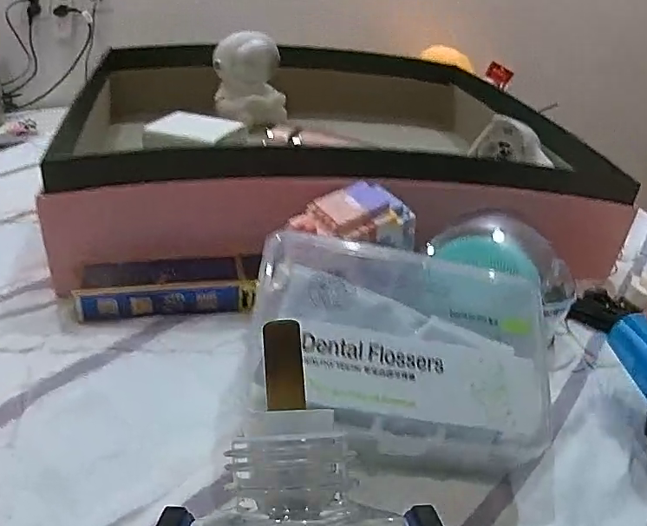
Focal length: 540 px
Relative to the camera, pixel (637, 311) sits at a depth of 23.0 cm.
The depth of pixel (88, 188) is 18.3 cm.
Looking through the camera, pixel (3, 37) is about 114.8 cm away.
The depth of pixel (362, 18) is 130.7 cm.
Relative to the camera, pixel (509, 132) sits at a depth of 28.9 cm.
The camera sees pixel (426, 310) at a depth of 15.2 cm.
